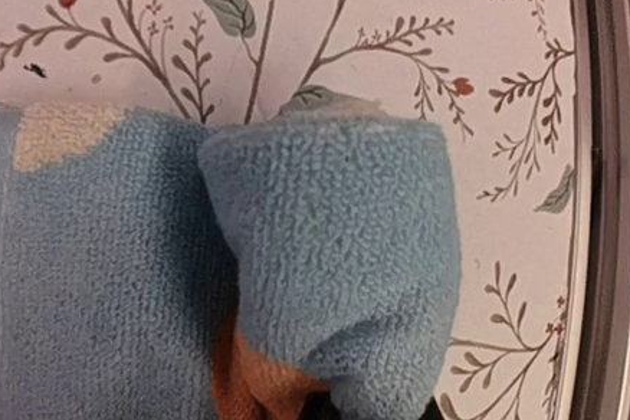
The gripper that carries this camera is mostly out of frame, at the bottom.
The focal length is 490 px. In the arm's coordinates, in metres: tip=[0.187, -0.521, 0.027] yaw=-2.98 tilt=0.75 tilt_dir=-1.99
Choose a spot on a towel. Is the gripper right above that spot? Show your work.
Towel: at (157, 279)
Spot straight below the gripper: (369, 409)
Error right in the picture ~ -0.041 m
Error up in the picture ~ 0.028 m
Picture right, in the arm's axes = (cos(yaw), sin(yaw)) = (cos(-2.98), sin(-2.98)) = (-0.987, -0.161)
Picture up, in the arm's axes = (-sin(yaw), cos(yaw)) = (0.161, -0.987)
Move = error right * picture right + error up * picture up = -0.041 * (-0.987, -0.161) + 0.028 * (0.161, -0.987) = (0.045, -0.021) m
New position = tip + move = (0.187, -0.521) + (0.045, -0.021) = (0.232, -0.542) m
Distance to move = sqrt(0.045**2 + (-0.021)**2) = 0.050 m
Lined up (within 0.02 m)? 0.050 >= 0.02, so no
